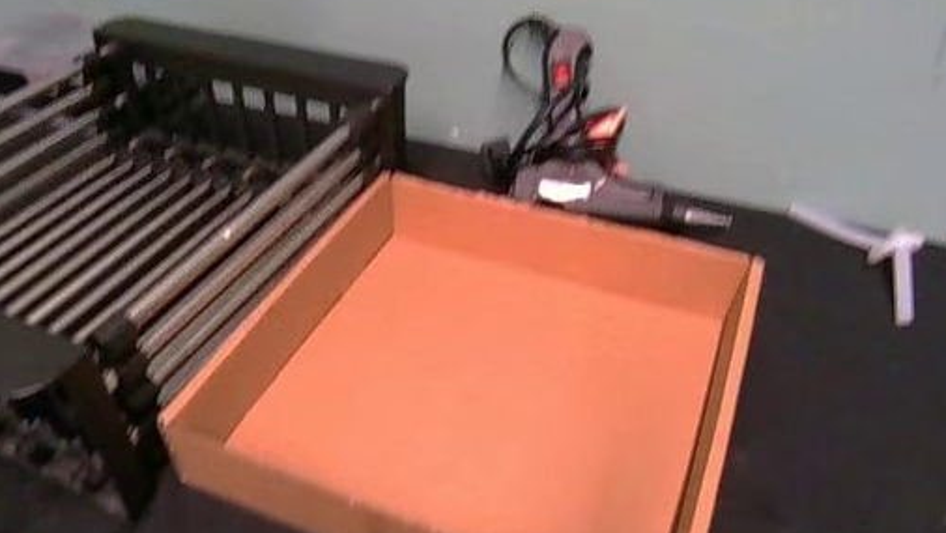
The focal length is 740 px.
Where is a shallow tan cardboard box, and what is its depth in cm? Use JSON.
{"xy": [479, 393], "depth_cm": 34.1}
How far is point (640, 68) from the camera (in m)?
0.418
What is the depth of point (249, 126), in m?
0.449
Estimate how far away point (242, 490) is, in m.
0.290
